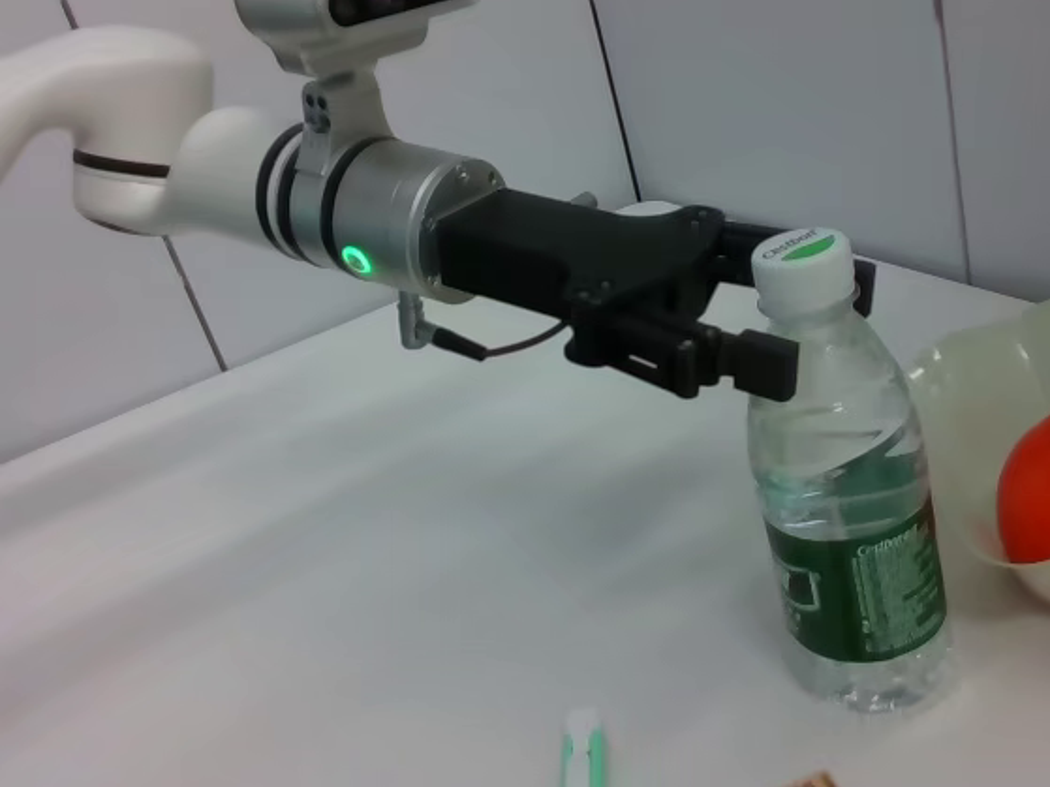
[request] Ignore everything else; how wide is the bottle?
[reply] 5.7 centimetres.
